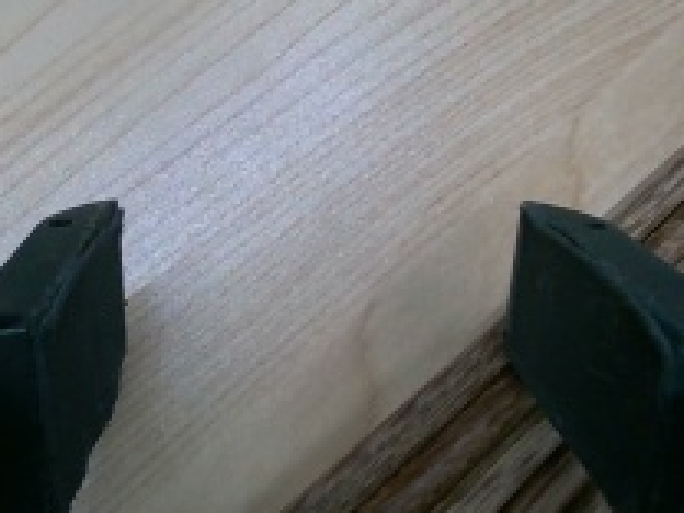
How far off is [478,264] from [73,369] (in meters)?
0.07

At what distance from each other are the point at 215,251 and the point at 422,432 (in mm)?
42

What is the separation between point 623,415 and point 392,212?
5.5cm

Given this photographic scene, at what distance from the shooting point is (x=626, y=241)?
87 millimetres

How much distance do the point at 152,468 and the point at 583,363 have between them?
6.0cm

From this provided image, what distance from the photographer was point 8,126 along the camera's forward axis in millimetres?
116

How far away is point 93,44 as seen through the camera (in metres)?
0.12

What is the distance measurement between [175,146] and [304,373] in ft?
0.14

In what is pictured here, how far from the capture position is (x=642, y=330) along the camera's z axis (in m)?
0.07

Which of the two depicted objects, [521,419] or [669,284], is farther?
[521,419]

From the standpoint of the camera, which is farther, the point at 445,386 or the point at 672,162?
the point at 672,162

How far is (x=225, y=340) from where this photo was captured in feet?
0.36

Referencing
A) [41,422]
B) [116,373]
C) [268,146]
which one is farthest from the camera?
[268,146]

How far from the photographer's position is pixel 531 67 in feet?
0.45

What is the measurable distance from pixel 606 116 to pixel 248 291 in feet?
0.24

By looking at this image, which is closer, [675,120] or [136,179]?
[136,179]

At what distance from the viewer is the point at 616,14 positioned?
0.15 metres

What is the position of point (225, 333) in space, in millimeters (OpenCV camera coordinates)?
(-18, 12, 110)

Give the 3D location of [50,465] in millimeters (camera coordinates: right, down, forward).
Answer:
(-28, 20, 68)

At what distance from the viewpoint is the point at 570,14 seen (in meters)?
0.14

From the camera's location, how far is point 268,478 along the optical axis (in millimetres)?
104

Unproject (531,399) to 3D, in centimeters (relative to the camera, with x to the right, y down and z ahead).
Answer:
(2.7, 2.1, 11.0)

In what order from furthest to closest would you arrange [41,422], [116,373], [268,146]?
1. [268,146]
2. [116,373]
3. [41,422]
